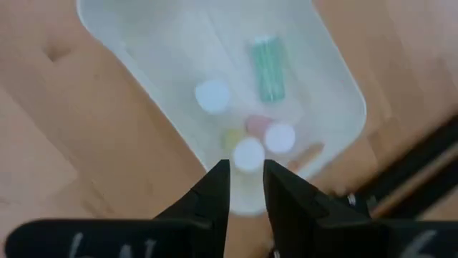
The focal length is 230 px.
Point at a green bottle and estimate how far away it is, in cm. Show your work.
Location: (268, 68)
Edge pixels: (265, 36), (271, 101)
Span in pixels = √((271 − 265)² + (101 − 36)²) = 65 px
Real span ≈ 6.7 cm
Depth = focal length × real span ÷ span in pixels = 230 × 6.7 ÷ 65 = 23.7 cm
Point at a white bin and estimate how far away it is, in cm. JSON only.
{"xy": [336, 79], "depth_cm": 26.4}
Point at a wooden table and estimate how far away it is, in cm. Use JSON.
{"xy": [43, 136], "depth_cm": 21.3}
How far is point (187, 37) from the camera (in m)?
0.222
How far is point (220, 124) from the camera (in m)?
0.243
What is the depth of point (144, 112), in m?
0.227
